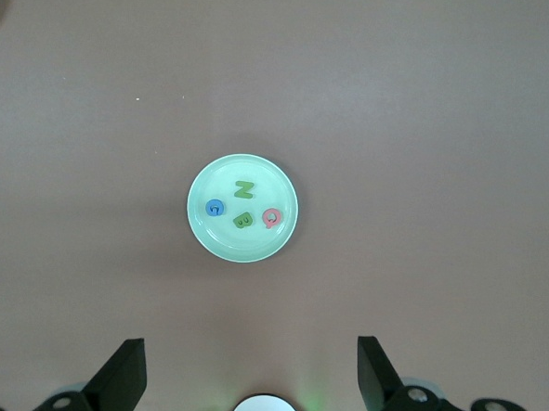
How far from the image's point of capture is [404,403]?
0.099 metres

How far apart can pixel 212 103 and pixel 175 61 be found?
0.311ft

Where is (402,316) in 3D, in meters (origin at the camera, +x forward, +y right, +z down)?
(0.700, 0.252, 0.219)

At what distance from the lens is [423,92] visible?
2.050 ft

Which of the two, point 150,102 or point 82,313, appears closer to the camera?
point 150,102

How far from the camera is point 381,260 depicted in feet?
2.233

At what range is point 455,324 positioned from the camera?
70.0cm

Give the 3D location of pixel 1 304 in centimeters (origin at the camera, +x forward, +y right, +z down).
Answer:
(72.2, -55.6, 20.2)

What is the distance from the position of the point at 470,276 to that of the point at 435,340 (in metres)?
0.147

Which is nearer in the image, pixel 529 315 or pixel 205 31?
pixel 205 31

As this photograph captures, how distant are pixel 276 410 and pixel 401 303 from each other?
32.9cm

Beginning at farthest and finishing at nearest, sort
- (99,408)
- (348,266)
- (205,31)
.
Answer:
(348,266)
(205,31)
(99,408)

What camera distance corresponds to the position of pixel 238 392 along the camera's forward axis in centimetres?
74.0

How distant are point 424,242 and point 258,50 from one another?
0.460 meters

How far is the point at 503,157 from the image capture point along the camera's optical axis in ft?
2.099

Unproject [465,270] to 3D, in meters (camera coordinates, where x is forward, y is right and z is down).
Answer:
(0.679, 0.366, 0.124)

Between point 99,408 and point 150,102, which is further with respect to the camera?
point 150,102

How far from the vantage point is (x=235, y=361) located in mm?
728

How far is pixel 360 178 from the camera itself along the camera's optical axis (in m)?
0.655

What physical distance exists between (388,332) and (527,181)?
15.01 inches

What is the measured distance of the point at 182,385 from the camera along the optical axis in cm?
74.2

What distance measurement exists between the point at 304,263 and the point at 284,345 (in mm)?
178

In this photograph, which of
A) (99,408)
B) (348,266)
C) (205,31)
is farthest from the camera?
(348,266)
